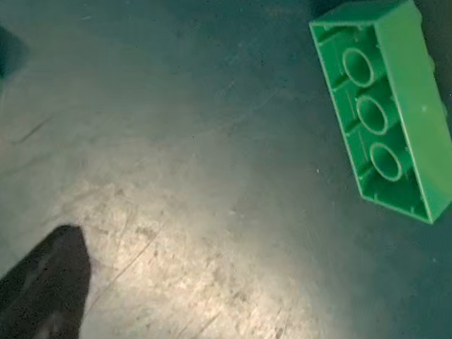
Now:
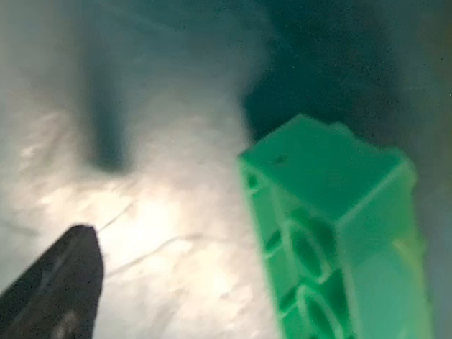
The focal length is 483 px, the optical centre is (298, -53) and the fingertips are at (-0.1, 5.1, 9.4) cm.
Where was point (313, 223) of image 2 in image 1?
[361, 37]
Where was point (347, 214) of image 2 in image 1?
[380, 18]
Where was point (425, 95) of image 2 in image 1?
out of view
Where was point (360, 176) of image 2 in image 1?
[384, 4]
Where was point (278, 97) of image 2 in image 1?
out of view
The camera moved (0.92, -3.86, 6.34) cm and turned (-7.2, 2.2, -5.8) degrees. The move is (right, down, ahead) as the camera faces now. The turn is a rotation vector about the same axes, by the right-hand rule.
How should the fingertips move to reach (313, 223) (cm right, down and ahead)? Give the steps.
In image 1: (361, 37)
Lens distortion: small
Without the rotation = (361, 37) rotated by (7.2, -2.2, 5.8) degrees = (335, -20)
Disparity in y = -20 - 223 = -243 px
Pixels from centre = -20 - (-53) = 33 px
Depth = (focal length * move down - pixels from centre * move ahead) / disparity = (483 * (-3.86) - 33 * 6.34) / (-243) = (-1864.38 - 209.22) / (-243) = -2073.6 / (-243) = 8.5 cm
Right of the camera: about 0.3 cm
Down from the camera: about 4.5 cm
Offset = (right, down, depth) - fingertips = (0.3, 4.5, 8.5) - (-0.1, 5.1, 9.4) = (0.4, -0.6, -0.9) cm
If I closed now, would that point be between the fingertips? yes
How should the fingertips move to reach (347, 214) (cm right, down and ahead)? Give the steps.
In image 1: (380, 18)
Lens distortion: small
Without the rotation = (380, 18) rotated by (7.2, -2.2, 5.8) degrees = (356, -36)
Disparity in y = -36 - 214 = -250 px
Pixels from centre = -36 - (-53) = 17 px
Depth = (focal length * move down - pixels from centre * move ahead) / disparity = (483 * (-3.86) - 17 * 6.34) / (-250) = (-1864.38 - 107.78) / (-250) = -1972.16 / (-250) = 7.9 cm
Right of the camera: about 0.8 cm
Down from the camera: about 4.0 cm
Offset = (right, down, depth) - fingertips = (0.8, 4.0, 7.9) - (-0.1, 5.1, 9.4) = (0.9, -1.1, -1.5) cm
If I closed now, would that point be between the fingertips? maybe
